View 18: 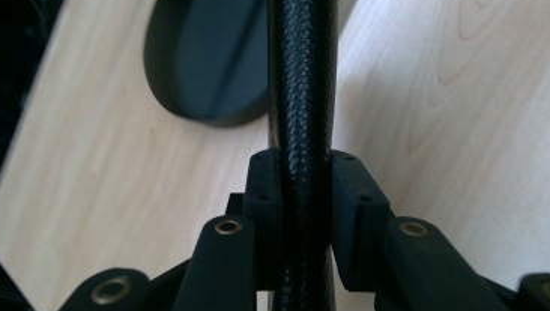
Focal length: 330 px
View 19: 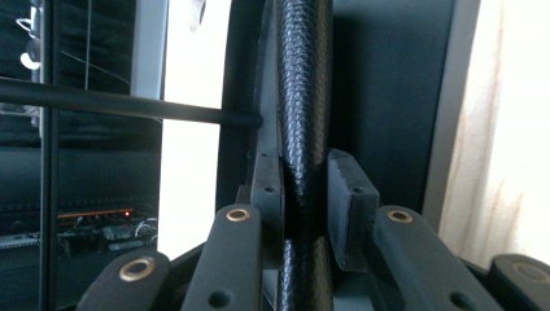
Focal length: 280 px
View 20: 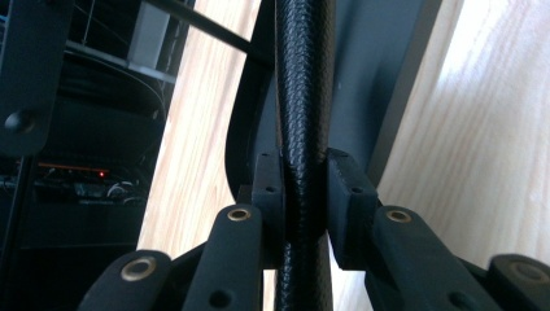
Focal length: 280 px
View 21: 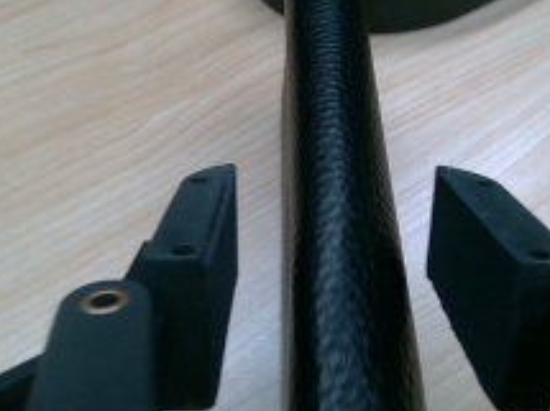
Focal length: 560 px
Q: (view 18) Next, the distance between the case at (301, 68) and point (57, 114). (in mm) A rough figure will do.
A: ~401 millimetres
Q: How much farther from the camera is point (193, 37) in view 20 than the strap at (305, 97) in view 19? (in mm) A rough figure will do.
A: 316 millimetres
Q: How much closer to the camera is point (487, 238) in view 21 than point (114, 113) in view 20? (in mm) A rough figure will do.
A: 1300 millimetres
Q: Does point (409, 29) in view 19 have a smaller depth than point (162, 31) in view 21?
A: yes
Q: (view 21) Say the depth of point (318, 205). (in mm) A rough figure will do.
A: ~101 millimetres
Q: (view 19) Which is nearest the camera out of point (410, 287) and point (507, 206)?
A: point (410, 287)
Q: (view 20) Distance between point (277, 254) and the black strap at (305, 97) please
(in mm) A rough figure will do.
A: ~52 millimetres
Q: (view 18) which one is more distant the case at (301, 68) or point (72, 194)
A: point (72, 194)
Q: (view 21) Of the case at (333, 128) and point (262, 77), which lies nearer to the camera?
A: the case at (333, 128)
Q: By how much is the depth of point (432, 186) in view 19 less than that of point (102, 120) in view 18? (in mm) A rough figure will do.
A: 223 millimetres
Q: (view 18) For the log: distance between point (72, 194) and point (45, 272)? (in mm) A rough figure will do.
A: ~97 millimetres
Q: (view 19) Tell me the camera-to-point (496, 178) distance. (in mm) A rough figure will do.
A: ~118 millimetres
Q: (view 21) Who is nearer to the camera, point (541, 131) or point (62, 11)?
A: point (541, 131)
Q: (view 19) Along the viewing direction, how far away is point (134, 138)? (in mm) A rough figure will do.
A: ~1614 millimetres
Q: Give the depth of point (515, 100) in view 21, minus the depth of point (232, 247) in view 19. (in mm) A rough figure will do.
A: 180 millimetres
